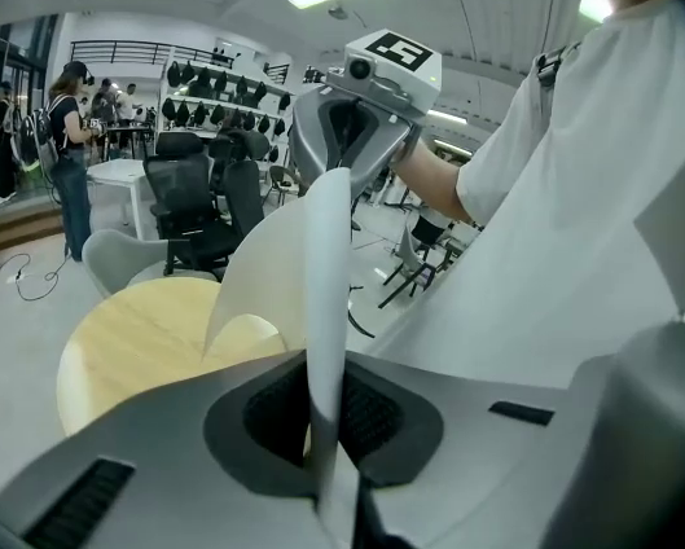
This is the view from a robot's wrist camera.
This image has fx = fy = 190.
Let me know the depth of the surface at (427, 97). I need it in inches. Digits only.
5.1

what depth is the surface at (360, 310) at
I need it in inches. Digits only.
71.0

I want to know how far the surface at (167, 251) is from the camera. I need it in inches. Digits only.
29.4

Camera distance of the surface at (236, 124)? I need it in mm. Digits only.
1803

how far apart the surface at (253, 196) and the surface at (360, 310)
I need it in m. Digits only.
1.316

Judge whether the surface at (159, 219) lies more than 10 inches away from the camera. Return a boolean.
true

